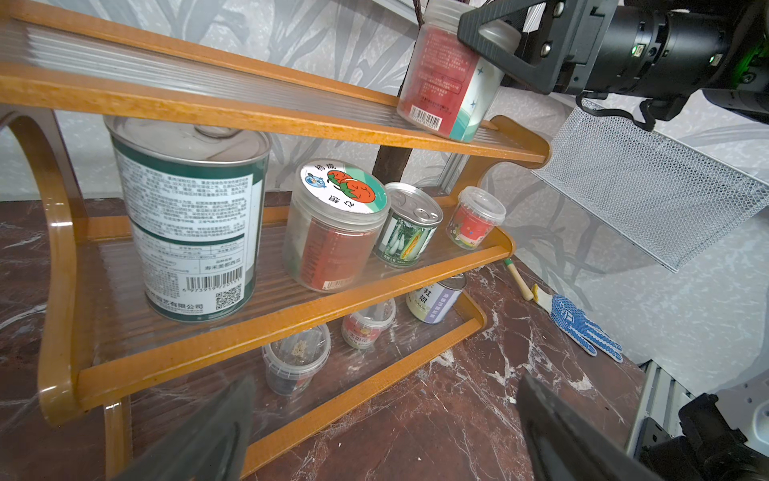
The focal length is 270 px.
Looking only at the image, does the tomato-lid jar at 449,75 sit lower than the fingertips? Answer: No.
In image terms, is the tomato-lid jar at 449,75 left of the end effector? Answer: No.
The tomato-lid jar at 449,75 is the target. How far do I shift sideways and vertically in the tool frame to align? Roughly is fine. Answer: Right: 5 centimetres, up: 10 centimetres.
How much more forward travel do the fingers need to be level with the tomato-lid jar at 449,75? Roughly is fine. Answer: Approximately 19 centimetres.
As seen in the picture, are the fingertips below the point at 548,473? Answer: No.
